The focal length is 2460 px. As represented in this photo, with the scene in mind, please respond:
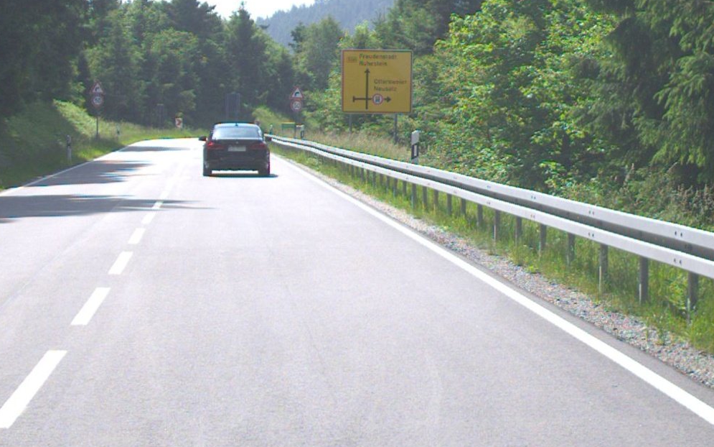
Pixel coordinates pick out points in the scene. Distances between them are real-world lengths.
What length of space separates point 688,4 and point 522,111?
30.2 m

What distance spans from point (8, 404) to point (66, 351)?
10.1 feet

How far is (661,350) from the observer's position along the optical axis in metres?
16.7

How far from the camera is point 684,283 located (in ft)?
65.3

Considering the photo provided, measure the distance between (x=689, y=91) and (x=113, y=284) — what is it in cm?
1708

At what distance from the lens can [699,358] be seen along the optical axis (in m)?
16.2

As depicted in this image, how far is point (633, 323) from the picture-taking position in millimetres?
19018

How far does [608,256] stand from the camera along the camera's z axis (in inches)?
943

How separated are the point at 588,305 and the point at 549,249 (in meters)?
6.09

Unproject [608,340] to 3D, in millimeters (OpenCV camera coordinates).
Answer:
(1757, 814, 17203)

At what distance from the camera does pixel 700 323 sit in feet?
59.5

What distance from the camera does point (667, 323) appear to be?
741 inches

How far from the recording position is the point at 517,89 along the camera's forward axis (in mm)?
64814

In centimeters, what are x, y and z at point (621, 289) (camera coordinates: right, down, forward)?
(229, 57, 2130)

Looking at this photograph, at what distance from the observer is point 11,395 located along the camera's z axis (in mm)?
13802

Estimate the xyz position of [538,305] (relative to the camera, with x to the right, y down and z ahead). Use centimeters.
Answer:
(150, 67, 2044)
